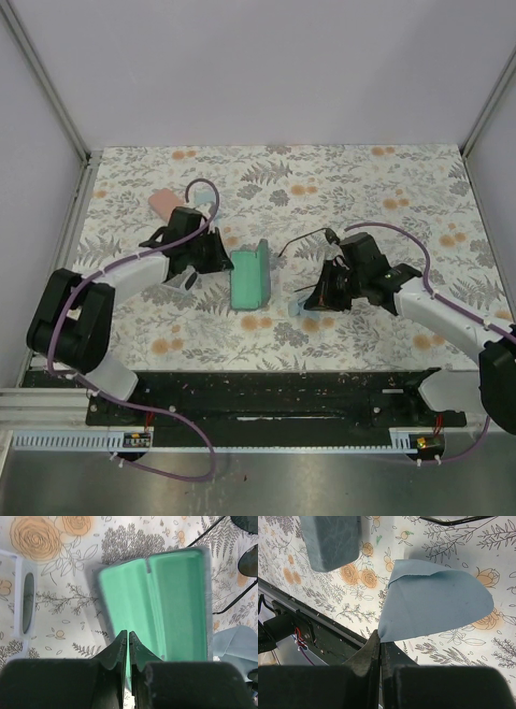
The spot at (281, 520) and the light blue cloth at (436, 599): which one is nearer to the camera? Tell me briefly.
Pretty sure it's the light blue cloth at (436, 599).

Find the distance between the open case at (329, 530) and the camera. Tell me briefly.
The open case at (329, 530) sits about 16.6 centimeters away.

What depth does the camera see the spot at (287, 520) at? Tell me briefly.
It's 31.2 centimeters away.

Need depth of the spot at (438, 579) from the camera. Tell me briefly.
14.3 centimeters.

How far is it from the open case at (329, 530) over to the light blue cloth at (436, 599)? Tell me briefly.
approx 11.6 centimeters

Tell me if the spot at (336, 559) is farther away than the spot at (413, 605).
yes

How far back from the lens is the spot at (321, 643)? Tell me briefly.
It's roughly 44.0 centimeters from the lens.

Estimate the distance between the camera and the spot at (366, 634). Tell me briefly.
The depth is 30.9 centimeters.

